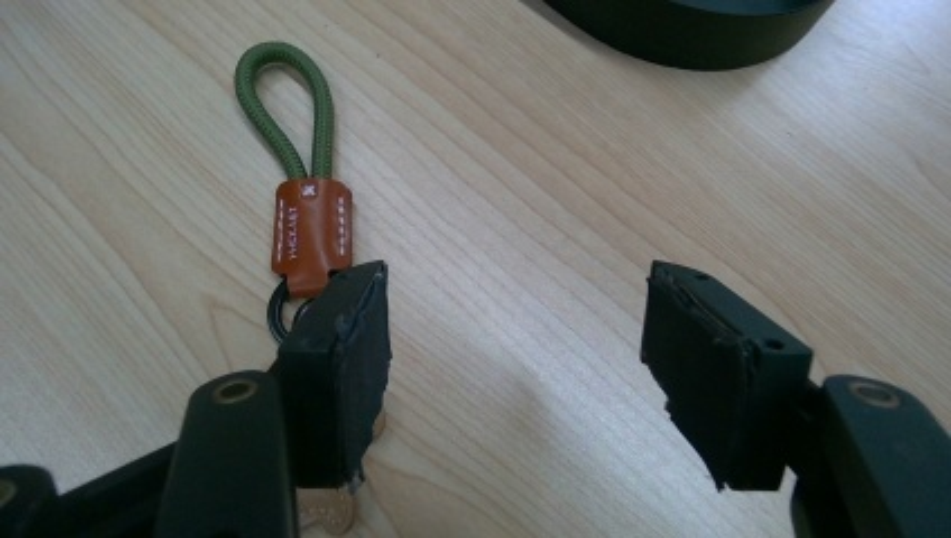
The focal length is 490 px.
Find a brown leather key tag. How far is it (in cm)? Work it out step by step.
Position in the image: (312, 252)
Edge pixels: (274, 237), (351, 237)
Size in pixels = 351 - 274 = 77 px
True size: about 2.5 cm
Distance = focal length * true size / size in pixels = 490 * 2.5 / 77 = 15.9 cm
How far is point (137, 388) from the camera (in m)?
0.15
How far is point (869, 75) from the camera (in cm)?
21.5
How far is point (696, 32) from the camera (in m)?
0.19
